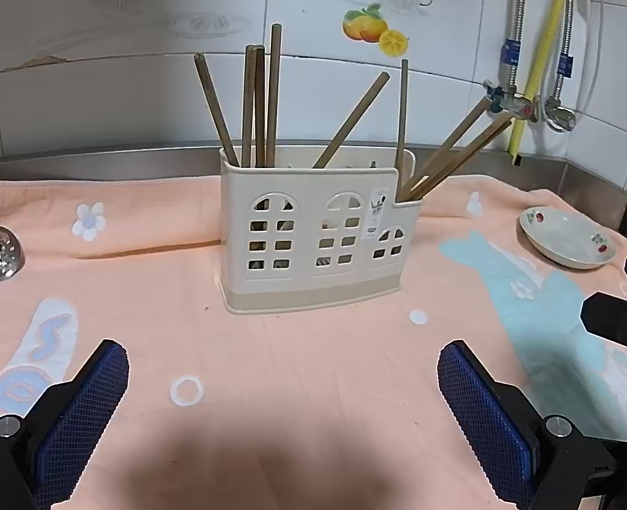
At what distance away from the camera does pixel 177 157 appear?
41.2 centimetres

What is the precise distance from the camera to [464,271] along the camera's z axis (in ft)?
1.56

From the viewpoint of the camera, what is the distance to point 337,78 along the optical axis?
0.46 metres

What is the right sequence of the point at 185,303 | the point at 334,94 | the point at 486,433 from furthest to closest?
the point at 334,94, the point at 185,303, the point at 486,433

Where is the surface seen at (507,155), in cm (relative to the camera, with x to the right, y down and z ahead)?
(34.0, -16.7, 59.6)

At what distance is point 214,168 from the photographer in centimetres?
43.3

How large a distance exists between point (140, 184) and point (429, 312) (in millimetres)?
349

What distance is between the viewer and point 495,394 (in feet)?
0.28

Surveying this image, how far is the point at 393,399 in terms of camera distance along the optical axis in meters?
0.29

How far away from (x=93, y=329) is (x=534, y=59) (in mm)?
749

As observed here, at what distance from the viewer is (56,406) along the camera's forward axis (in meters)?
0.07

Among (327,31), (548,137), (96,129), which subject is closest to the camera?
(96,129)

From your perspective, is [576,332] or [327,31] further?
[327,31]

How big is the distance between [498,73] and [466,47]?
8.1cm

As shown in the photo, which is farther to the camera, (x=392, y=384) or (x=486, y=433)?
(x=392, y=384)

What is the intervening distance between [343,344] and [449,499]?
168 mm

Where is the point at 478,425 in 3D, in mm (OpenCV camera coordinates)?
(43, 44, 87)

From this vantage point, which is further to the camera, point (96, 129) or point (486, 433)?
point (96, 129)

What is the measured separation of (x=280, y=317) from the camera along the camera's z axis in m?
0.36

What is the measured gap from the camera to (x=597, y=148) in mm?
605

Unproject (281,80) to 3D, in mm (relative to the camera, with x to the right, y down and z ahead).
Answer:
(-37, -210, 433)

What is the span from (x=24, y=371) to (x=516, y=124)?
0.76 meters

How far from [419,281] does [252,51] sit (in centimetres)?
32.3
